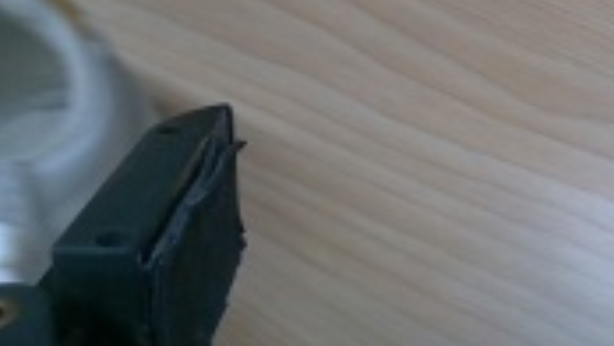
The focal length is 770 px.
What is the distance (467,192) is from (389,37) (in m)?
0.054

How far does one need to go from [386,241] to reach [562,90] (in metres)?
0.066

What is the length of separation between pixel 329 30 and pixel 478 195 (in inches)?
2.64

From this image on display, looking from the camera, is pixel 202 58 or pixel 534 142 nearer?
pixel 534 142

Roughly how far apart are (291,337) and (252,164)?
4.7 cm

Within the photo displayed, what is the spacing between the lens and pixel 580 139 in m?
0.195

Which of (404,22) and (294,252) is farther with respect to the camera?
(404,22)

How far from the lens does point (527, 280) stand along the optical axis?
17.8 centimetres

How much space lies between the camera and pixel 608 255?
0.179 meters

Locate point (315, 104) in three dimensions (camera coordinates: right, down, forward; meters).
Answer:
(0.003, -0.019, 0.209)

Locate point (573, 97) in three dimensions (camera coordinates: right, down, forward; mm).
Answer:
(73, -21, 201)

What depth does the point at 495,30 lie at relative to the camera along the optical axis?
0.215 meters

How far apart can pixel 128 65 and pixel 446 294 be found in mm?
111

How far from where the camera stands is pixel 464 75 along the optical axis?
0.684 ft

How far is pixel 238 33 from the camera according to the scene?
0.735 feet

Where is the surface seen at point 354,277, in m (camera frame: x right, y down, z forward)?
(0.012, 0.024, 0.184)

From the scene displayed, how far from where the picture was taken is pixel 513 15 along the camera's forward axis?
0.217 metres

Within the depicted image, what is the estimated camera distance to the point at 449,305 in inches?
7.00

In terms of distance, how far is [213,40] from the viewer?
22.3cm

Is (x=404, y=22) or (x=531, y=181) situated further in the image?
(x=404, y=22)
